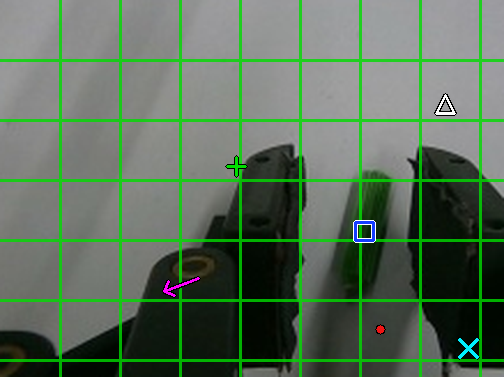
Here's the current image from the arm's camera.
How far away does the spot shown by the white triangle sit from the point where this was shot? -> approximately 0.12 m
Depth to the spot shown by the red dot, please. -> approximately 0.10 m
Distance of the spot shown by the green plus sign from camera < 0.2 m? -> yes
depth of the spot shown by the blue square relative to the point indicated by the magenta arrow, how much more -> approximately 0.04 m
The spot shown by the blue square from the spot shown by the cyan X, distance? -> approximately 0.04 m
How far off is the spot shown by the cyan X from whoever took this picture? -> approximately 0.07 m
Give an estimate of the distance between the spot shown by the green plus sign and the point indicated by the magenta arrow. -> approximately 0.05 m
